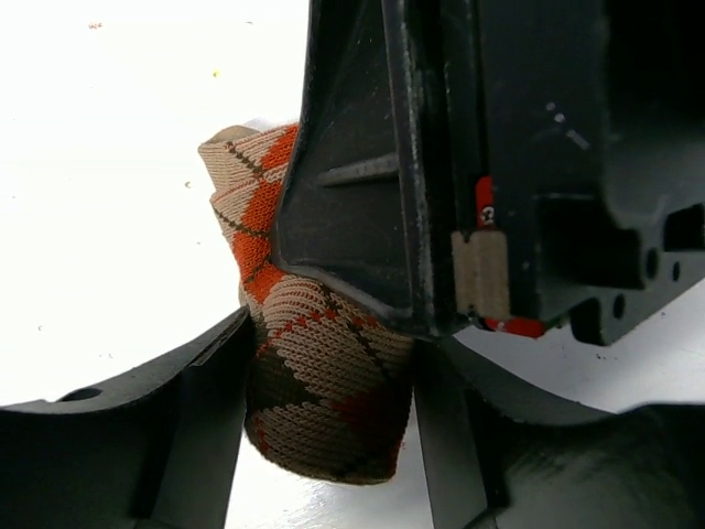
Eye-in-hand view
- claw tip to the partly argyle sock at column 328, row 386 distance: 53 mm
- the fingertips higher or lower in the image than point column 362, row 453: higher
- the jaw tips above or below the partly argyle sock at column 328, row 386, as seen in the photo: above
